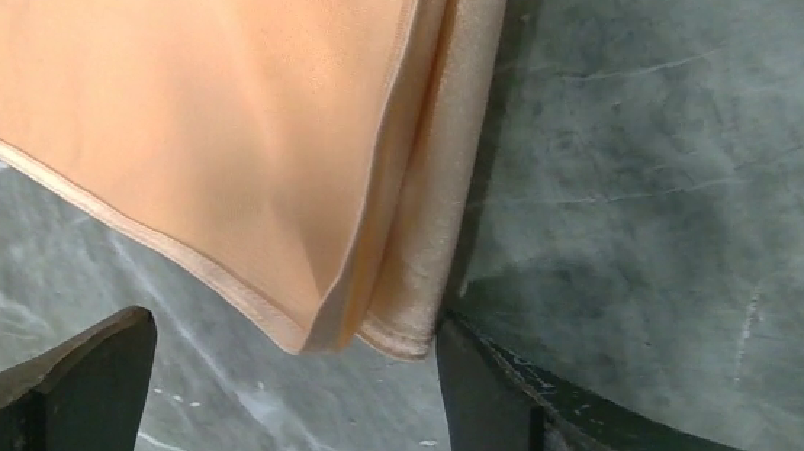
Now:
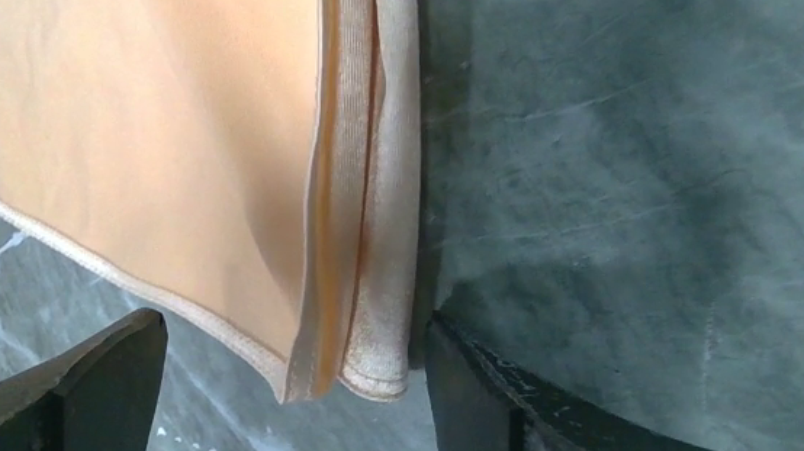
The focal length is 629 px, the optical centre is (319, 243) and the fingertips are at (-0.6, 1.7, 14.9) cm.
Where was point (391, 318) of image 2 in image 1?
[429, 275]
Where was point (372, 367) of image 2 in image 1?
[398, 324]
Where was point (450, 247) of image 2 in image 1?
[488, 207]
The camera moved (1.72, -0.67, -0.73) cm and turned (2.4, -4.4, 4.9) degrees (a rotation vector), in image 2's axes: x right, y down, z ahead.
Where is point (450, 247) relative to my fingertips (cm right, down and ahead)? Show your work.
Match in image 1: (488, 207)
Lens distortion: small
Without the rotation = (488, 207) rotated by (-2.4, 4.4, -4.9) degrees = (538, 216)
Disparity in x = 538 - 450 = 88 px
Pixels from centre = 538 - 319 = 219 px
Depth = (focal length × move right - pixels from centre × move ahead) / disparity = (629 × 1.72 - 219 × (-0.73)) / 88 = (1081.88 - (-159.87)) / 88 = 1241.75 / 88 = 14.1 cm
Right of the camera = (x - centre x) × depth / focal length = (450 - 319) × 14.1 / 629 = 2.9 cm
Down from the camera = (y - centre y) × depth / focal length = (247 - 243) × 14.1 / 629 = 0.1 cm
Offset = (right, down, depth) - fingertips = (2.9, 0.1, 14.1) - (-0.6, 1.7, 14.9) = (3.5, -1.6, -0.8) cm
If I closed now, would that point be between the fingertips? maybe
